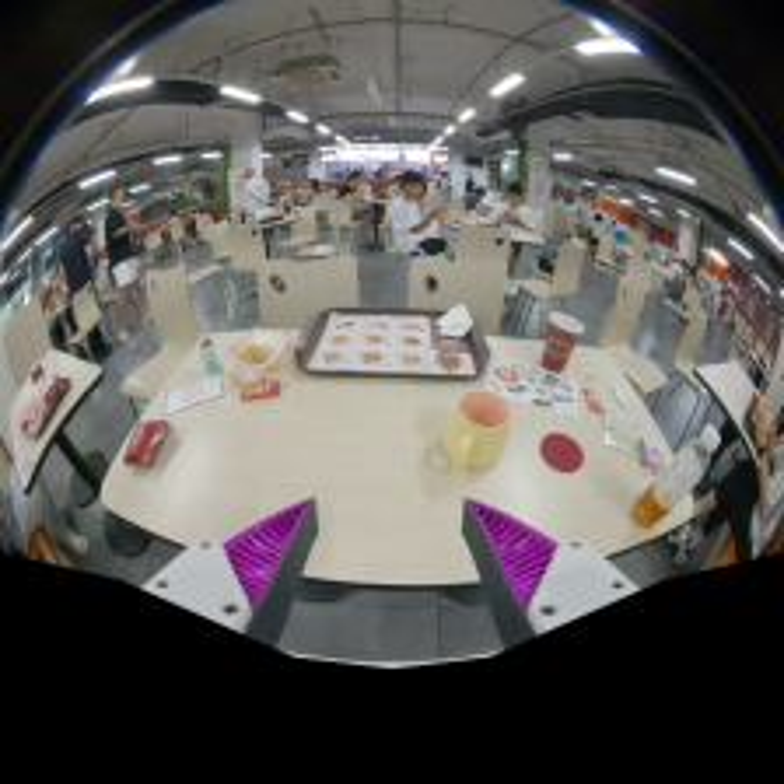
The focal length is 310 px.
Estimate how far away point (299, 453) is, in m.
0.486
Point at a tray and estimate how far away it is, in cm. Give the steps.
Position in the image: (386, 344)
Edges: (299, 343), (484, 343)
Span in the image = 484 - 299 = 185 px
Actual span ≈ 43.9 cm
Depth = focal length · actual span / span in the image = 310 · 43.9 / 185 = 73.6 cm
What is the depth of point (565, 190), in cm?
531.5
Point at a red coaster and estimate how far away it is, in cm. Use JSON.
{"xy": [561, 453], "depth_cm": 48.8}
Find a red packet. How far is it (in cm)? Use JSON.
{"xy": [148, 446], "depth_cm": 43.0}
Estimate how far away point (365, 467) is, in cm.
47.0
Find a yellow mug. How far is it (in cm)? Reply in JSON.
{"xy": [477, 428], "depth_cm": 41.6}
